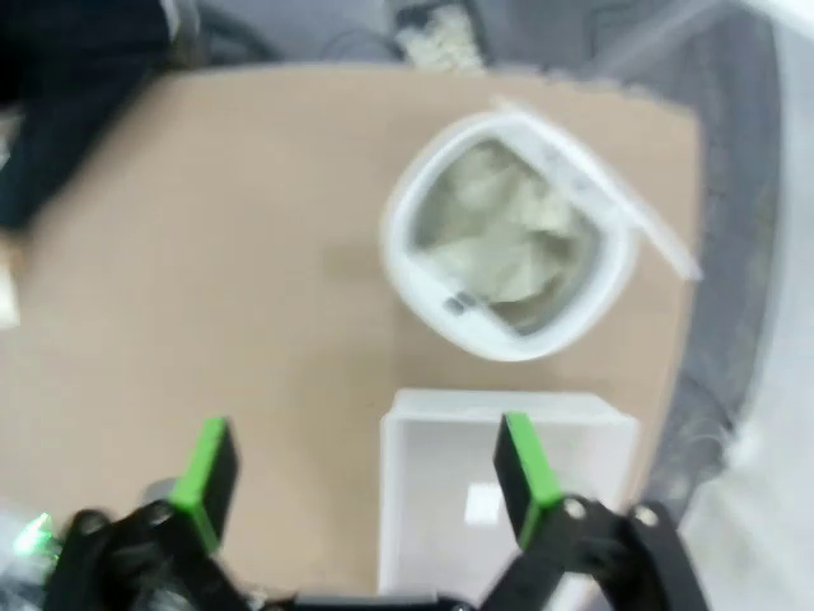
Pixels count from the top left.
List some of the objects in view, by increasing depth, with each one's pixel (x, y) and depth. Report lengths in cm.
- white plastic bin: [617, 218], 25.0 cm
- white round trash can: [506, 236], 32.1 cm
- white plastic bin: [445, 527], 45.9 cm

